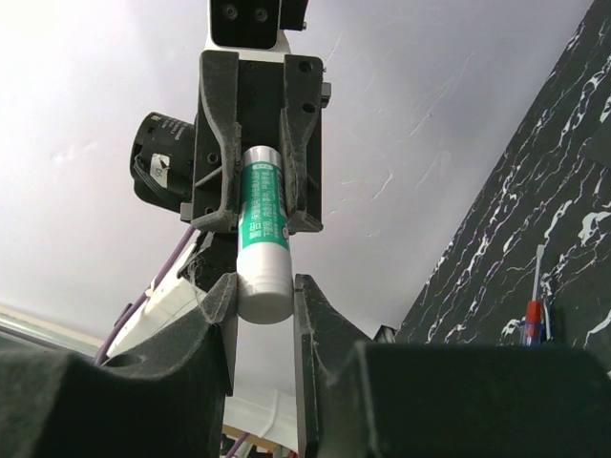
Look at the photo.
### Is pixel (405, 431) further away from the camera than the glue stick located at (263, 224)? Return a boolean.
false

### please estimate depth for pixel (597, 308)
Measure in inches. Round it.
16 inches

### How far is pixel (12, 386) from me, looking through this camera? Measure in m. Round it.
0.03 meters

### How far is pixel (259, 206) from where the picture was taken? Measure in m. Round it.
0.16 meters

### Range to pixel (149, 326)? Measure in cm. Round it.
42 centimeters

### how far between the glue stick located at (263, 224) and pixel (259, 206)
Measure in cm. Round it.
1 centimeter

